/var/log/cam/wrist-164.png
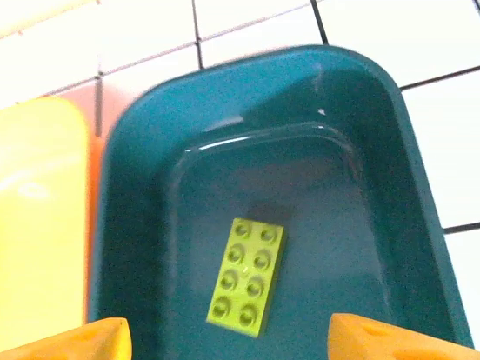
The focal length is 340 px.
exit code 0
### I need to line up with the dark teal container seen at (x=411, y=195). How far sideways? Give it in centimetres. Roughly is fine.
8 to the right

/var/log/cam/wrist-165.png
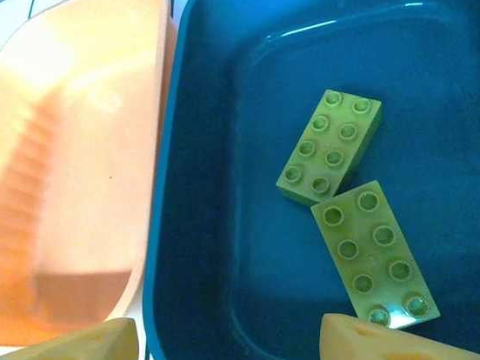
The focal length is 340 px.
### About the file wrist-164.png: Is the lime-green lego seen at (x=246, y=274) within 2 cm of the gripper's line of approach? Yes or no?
No.

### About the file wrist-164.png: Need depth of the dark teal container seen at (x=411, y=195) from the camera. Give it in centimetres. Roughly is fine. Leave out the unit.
16

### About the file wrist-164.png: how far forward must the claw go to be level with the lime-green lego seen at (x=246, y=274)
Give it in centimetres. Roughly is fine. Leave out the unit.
9

